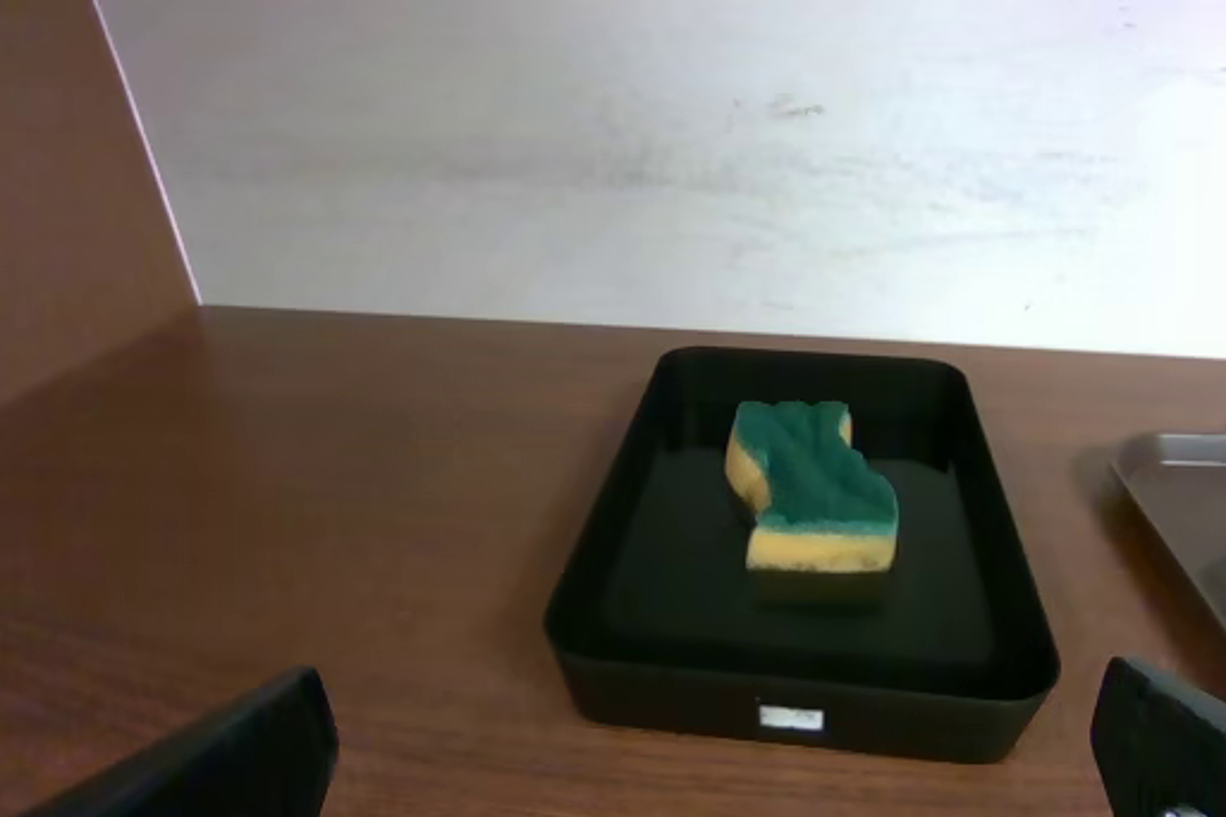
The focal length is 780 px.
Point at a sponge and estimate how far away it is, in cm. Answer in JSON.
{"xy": [808, 488], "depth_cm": 38.0}
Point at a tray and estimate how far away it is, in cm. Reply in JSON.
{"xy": [842, 689], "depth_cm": 26.0}
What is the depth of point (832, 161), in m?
0.56
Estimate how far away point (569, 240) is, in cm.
61.4
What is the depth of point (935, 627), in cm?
34.1
